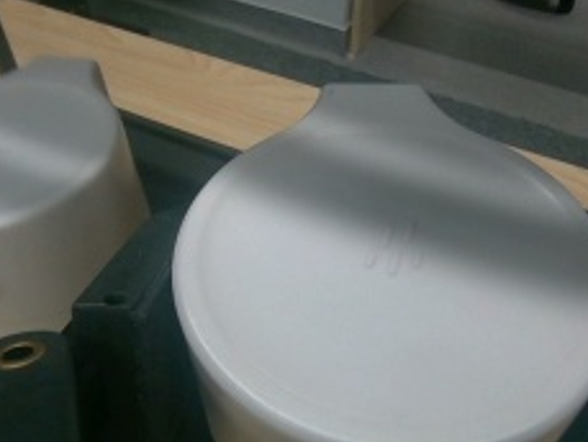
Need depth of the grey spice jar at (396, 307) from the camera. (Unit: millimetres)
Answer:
About 67 millimetres from the camera.
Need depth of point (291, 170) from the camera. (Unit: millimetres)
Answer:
About 84 millimetres from the camera.
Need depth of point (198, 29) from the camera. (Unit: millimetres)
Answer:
About 1797 millimetres from the camera.
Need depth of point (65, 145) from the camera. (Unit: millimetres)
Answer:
About 141 millimetres from the camera.
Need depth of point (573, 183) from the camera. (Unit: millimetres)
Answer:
About 372 millimetres from the camera.
